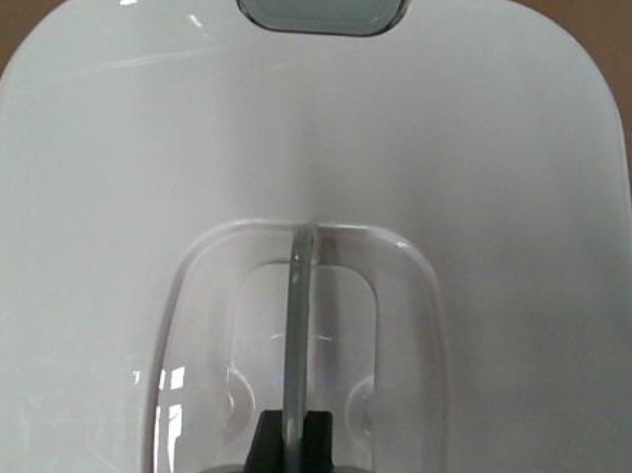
Prompt: Give the pixel coordinates of the thin upright handle. Answer in JSON.
Response: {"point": [298, 316]}

